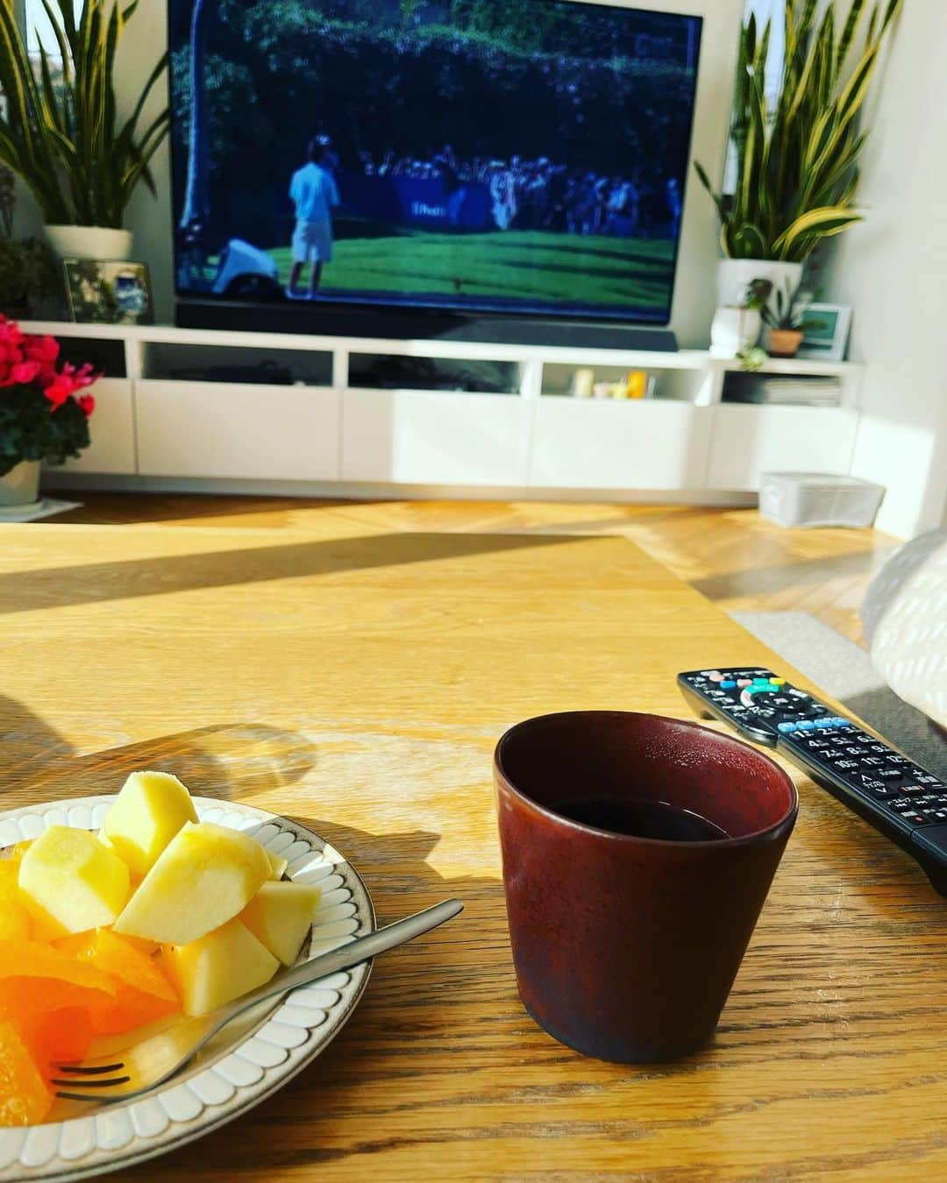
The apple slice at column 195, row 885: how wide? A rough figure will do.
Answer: 3 centimeters
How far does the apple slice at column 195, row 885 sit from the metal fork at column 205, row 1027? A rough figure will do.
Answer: 4 centimeters
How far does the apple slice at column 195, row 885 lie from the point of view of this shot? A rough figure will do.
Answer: 44 centimeters
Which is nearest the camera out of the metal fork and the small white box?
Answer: the metal fork
